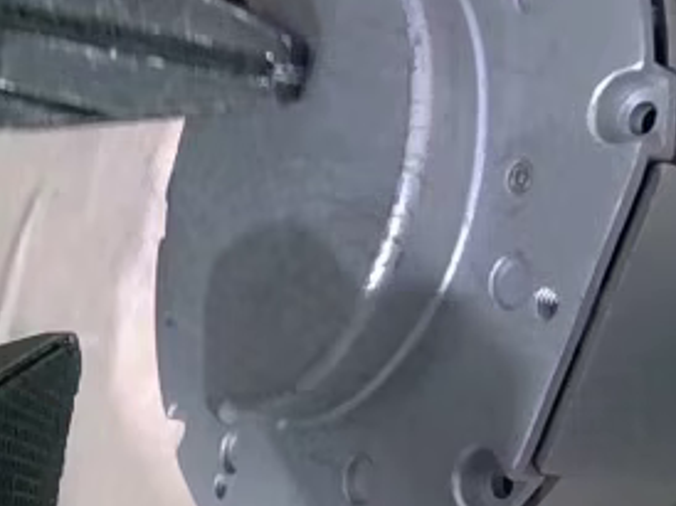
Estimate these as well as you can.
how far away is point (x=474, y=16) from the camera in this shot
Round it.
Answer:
10 cm.
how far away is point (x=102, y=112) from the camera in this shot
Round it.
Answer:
12 cm.
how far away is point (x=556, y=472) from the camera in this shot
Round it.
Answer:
8 cm.
